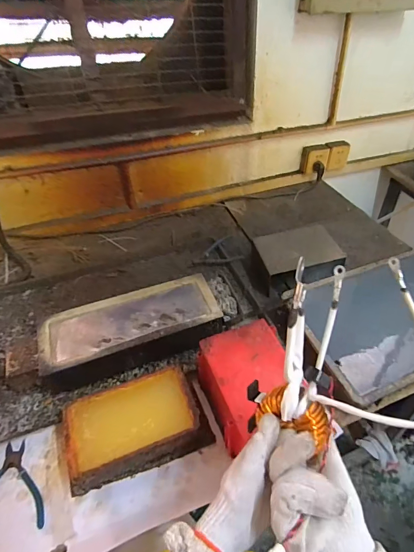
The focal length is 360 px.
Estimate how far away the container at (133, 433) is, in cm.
60.9
